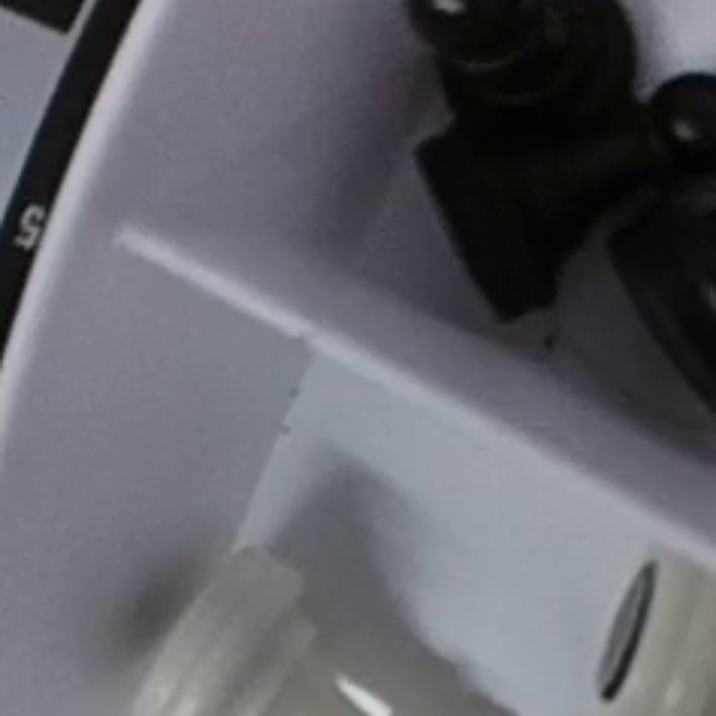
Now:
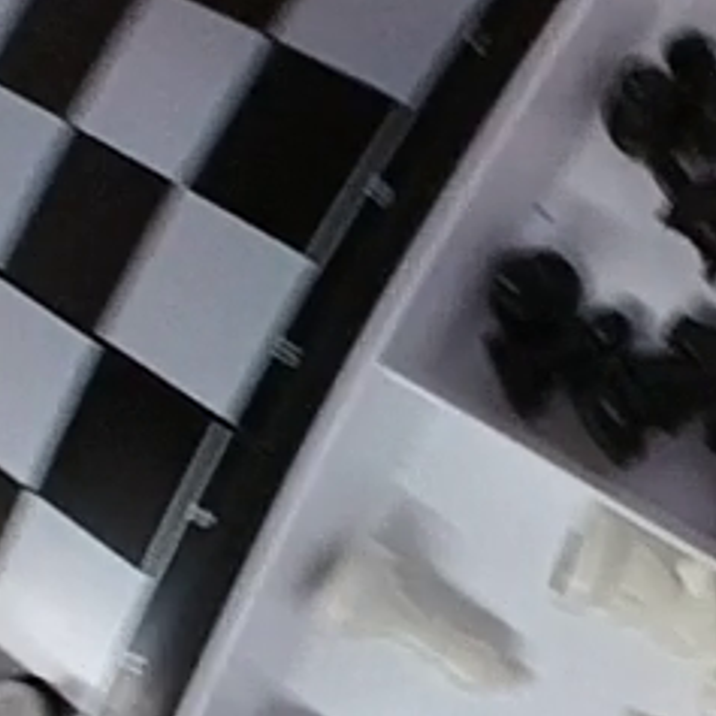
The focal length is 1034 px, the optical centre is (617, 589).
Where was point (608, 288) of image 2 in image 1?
[697, 39]
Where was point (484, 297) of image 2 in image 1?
[423, 68]
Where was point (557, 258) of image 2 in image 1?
out of view
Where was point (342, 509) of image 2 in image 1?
[149, 545]
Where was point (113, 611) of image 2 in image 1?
out of view
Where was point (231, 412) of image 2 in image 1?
out of view
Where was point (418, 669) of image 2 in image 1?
out of view
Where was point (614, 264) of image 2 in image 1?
out of view
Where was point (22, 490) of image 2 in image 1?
out of view
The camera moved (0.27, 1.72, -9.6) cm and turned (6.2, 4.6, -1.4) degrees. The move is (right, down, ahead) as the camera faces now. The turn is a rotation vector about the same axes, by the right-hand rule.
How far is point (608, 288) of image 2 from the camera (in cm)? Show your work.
Same point in image 1: (697, 39)
Lens distortion: too large to triangulate
Depth ≈ 17.4 cm
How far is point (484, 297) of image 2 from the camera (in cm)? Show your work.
Same point in image 1: (423, 68)
Lens distortion: too large to triangulate
Depth ≈ 17.1 cm
